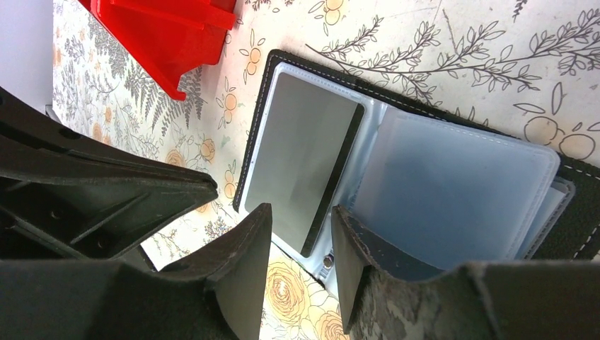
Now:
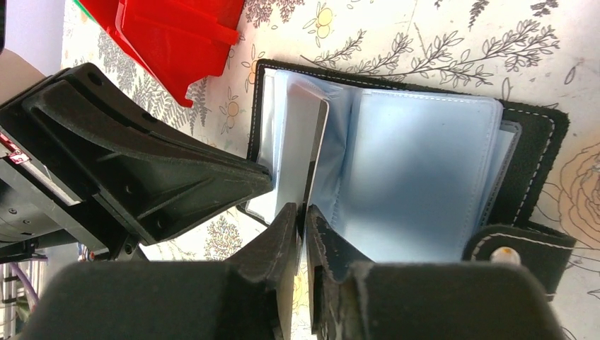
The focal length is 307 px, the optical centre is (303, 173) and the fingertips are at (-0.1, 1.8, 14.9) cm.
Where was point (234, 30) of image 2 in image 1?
[231, 13]
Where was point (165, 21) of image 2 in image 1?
[149, 4]
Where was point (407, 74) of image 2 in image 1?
[431, 72]
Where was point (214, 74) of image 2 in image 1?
[209, 63]
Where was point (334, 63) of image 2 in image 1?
[344, 55]
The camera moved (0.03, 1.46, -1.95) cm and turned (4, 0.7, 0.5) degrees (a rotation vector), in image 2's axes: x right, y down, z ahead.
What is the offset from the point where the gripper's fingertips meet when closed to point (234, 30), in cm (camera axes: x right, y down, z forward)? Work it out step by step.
Match in image 1: (231, 13)
Lens distortion: small, but the point shifts too little to triangulate reliably
Depth by eye ~ 21.1 cm
Right of the camera = (x - centre x) * depth / focal length = (234 - 303) * 21.1 / 307 = -4.7 cm
Down from the camera = (y - centre y) * depth / focal length = (30 - 173) * 21.1 / 307 = -9.8 cm
From the fingertips = (right, down, depth) - fingertips = (-4.7, -9.8, 21.1) - (-0.1, 1.8, 14.9) = (-4.6, -11.6, 6.2) cm
Is that point where the fingertips would close? no
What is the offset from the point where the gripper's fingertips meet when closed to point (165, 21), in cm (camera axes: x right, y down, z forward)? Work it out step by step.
Match in image 1: (149, 4)
Lens distortion: small
Corrected for the turn = (149, 4) rotated by (-4, -0.7, -0.5) degrees = (148, 31)
Shift in x = 148 - 165 = -17 px
Pixels from centre = 148 - 303 = -155 px
Depth = (focal length * move right - pixels from centre * move ahead) / shift = (307 * 0.03 - (-155) * (-1.95)) / (-17) = (9.21 - 302.25) / (-17) = -293.04 / (-17) = 17.2 cm
Right of the camera = (x - centre x) * depth / focal length = (165 - 303) * 17.2 / 307 = -7.7 cm
Down from the camera = (y - centre y) * depth / focal length = (21 - 173) * 17.2 / 307 = -8.5 cm
From the fingertips = (right, down, depth) - fingertips = (-7.7, -8.5, 17.2) - (-0.1, 1.8, 14.9) = (-7.6, -10.3, 2.3) cm
Is that point where the fingertips would close? no
